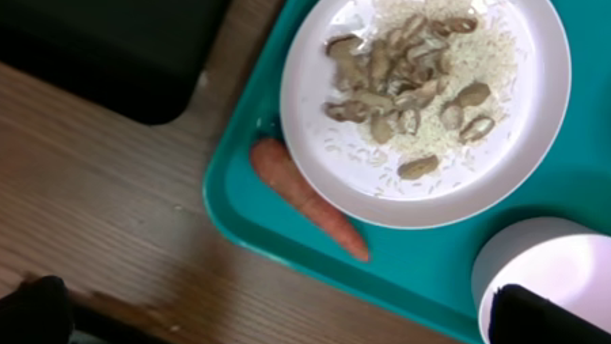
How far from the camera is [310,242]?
346 mm

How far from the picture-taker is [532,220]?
336 mm

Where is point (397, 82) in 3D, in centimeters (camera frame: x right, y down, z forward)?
(5.8, -5.7, 27.9)

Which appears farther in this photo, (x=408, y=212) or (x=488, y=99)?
(x=408, y=212)

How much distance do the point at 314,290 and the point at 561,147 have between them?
0.703ft

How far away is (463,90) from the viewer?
28.5cm

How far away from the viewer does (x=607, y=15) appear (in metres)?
0.29

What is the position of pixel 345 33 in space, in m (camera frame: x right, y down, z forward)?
(0.025, -0.089, 0.279)

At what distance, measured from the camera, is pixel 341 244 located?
32.9 centimetres

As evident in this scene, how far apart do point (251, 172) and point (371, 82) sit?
0.11m

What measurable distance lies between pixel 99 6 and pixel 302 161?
16.6 centimetres

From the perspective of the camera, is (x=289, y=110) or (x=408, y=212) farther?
(x=408, y=212)

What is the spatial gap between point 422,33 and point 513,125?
93 mm

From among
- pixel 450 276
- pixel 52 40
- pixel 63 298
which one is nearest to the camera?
pixel 63 298

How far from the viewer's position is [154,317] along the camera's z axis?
0.37m

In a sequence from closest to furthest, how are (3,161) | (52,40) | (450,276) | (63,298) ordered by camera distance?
(63,298)
(52,40)
(3,161)
(450,276)

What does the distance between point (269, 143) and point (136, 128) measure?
0.10 meters

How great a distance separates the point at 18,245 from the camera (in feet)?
1.11

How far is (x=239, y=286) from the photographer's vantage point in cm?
36.1

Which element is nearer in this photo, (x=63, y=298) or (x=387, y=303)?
(x=63, y=298)

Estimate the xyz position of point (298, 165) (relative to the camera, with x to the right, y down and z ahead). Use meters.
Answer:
(-0.005, -0.005, 0.296)

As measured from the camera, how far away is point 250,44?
28.9cm

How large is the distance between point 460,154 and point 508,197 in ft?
0.19
